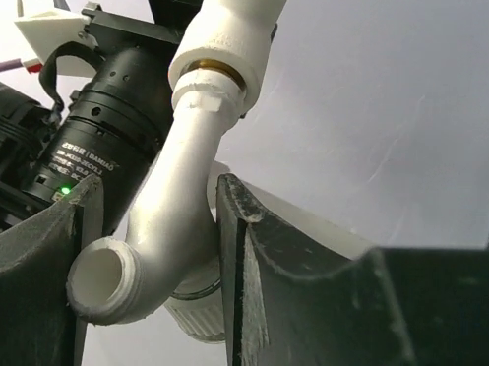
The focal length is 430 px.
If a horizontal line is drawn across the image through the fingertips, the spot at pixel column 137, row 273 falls below it.
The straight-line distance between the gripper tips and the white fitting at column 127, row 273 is 50mm.
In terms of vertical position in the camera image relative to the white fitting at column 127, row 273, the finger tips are further up.
